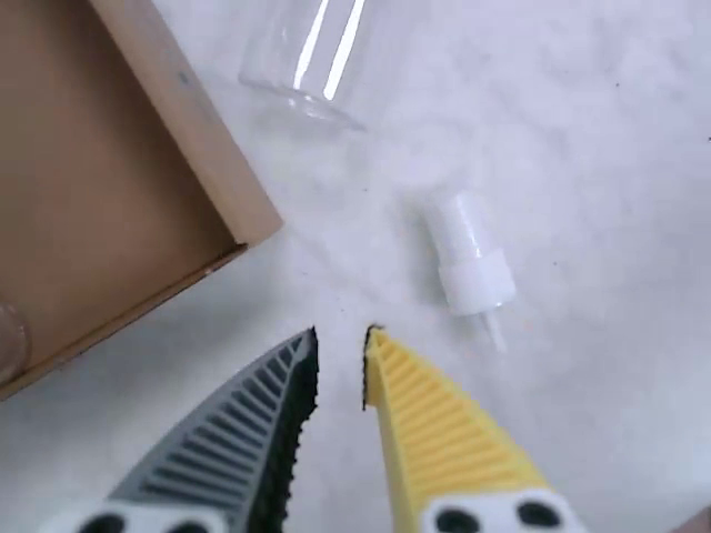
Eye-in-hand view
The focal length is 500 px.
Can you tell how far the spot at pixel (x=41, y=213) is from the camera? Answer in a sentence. It's about 17.5 cm away.
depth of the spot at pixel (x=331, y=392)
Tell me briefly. About 18.9 cm from the camera.
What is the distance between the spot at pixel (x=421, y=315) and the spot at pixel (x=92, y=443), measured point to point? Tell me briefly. approx 13.1 cm
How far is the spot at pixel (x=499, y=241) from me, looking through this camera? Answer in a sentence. Its depth is about 18.2 cm.
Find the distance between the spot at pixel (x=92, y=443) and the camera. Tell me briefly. Estimated at 18.7 cm.
